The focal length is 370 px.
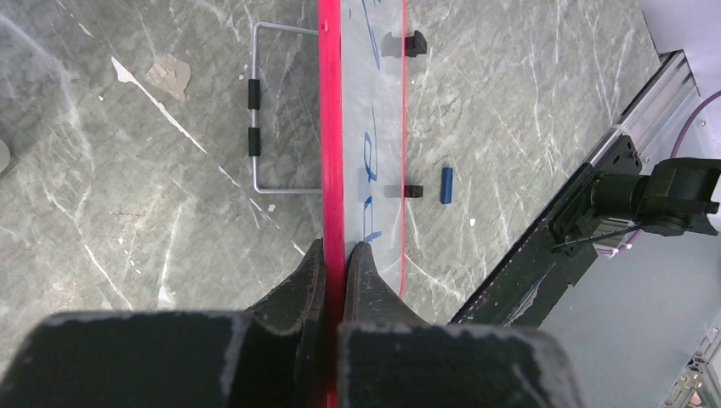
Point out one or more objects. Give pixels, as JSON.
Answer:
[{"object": "wire stand", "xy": [254, 95]}]

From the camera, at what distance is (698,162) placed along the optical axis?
40.5cm

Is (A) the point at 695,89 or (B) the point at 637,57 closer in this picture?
(B) the point at 637,57

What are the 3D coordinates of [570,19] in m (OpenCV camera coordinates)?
(0.282, -0.248, 0.484)

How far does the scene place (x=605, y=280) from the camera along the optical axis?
0.565m

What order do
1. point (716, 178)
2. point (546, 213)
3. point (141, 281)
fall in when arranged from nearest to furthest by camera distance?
point (141, 281)
point (716, 178)
point (546, 213)

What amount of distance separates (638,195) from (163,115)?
0.552 metres

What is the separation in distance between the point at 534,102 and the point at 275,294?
481 millimetres

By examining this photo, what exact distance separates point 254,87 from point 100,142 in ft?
0.429

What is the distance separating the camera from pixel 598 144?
1.742 ft

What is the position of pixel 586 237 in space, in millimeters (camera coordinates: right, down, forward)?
(325, 45, 522)

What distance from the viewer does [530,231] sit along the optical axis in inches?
19.41

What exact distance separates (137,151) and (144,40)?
9.0 centimetres

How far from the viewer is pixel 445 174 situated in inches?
16.60

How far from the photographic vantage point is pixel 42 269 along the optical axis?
284 mm

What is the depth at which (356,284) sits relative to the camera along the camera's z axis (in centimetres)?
9.6

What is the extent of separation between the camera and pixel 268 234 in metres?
0.352

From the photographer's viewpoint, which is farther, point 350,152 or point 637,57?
point 637,57
